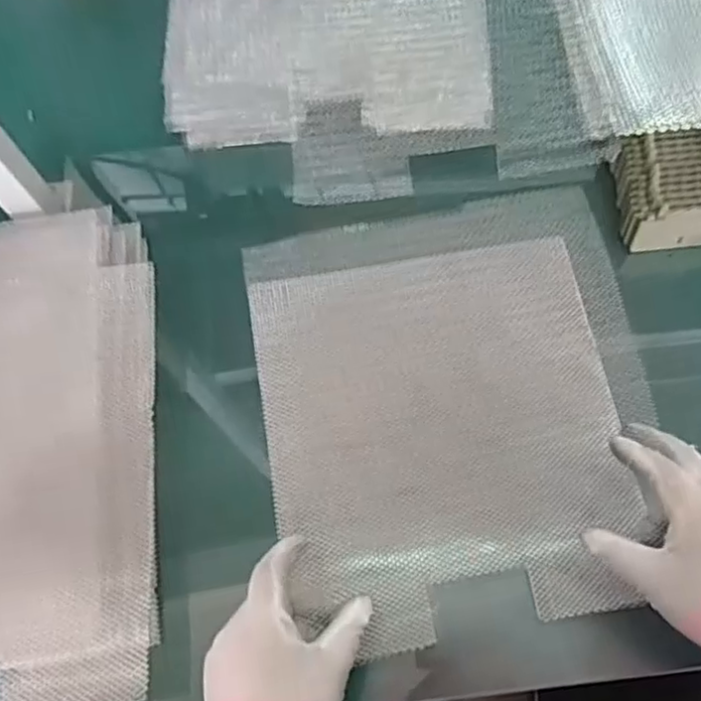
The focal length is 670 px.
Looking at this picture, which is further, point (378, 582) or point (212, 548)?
point (212, 548)

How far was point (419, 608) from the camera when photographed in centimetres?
46.2

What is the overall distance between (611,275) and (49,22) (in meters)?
0.684

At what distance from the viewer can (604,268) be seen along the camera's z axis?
50.2 centimetres

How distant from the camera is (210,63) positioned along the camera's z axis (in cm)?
62.8

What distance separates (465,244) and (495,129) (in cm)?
12.2

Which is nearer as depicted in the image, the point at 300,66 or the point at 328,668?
the point at 328,668

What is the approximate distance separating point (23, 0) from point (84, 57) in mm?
73

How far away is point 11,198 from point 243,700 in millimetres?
443

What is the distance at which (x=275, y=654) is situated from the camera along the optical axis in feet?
1.244

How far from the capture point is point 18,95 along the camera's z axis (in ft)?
2.752

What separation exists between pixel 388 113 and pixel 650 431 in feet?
1.181

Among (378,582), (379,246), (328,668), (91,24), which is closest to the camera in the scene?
(328,668)

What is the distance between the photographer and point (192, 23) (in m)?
0.639

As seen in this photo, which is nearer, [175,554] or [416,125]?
[416,125]

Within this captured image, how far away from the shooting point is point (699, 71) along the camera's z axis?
0.580m

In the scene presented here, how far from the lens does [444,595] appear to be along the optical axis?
71.3cm

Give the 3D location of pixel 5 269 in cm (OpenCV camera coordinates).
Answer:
(-26.9, -5.9, 59.0)

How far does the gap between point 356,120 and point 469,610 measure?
0.510m

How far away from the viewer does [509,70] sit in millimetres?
606

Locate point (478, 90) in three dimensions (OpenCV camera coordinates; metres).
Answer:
(0.119, -0.226, 0.608)

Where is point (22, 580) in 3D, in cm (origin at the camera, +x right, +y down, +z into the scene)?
(-23.6, 17.3, 51.6)

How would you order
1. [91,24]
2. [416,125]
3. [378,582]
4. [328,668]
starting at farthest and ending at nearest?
[91,24]
[416,125]
[378,582]
[328,668]
